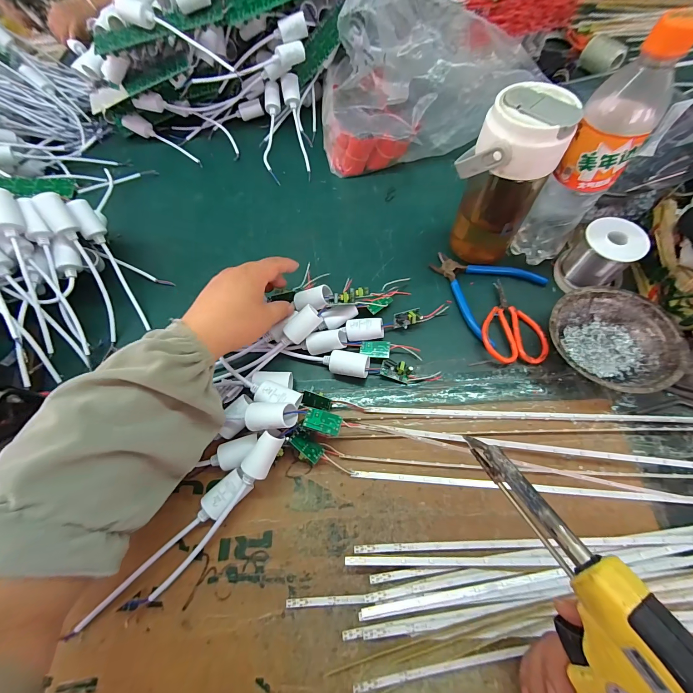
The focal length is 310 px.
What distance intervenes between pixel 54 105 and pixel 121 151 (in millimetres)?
138

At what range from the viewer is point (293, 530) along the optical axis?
30.7 cm

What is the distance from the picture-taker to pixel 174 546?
304 mm

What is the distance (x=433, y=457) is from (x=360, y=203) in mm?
398

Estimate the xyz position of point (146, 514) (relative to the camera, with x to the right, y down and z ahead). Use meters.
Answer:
(-0.162, 0.136, 0.252)

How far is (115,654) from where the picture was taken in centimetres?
27.3

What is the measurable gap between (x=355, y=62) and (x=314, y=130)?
0.140m

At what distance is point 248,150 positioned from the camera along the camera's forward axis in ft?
1.881

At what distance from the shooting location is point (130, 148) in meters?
0.604

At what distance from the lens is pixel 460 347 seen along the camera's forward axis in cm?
38.9

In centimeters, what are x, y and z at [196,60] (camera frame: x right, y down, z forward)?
(-25.3, -48.2, 52.5)

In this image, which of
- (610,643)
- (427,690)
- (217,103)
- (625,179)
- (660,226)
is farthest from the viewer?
(217,103)

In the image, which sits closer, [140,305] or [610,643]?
[610,643]

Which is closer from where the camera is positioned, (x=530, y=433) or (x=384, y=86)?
(x=530, y=433)

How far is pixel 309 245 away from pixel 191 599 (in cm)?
43.8

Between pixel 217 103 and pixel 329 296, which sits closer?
pixel 329 296

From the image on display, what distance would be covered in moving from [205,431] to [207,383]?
0.045 metres

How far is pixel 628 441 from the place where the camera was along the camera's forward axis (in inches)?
12.85

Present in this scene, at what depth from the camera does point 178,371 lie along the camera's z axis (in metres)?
0.256

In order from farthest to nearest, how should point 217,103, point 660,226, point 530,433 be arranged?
point 217,103 → point 660,226 → point 530,433

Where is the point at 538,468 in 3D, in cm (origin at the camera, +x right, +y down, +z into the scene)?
(18.4, 11.7, 29.8)

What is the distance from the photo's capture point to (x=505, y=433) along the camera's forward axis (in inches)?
13.02

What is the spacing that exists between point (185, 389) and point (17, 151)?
0.646m
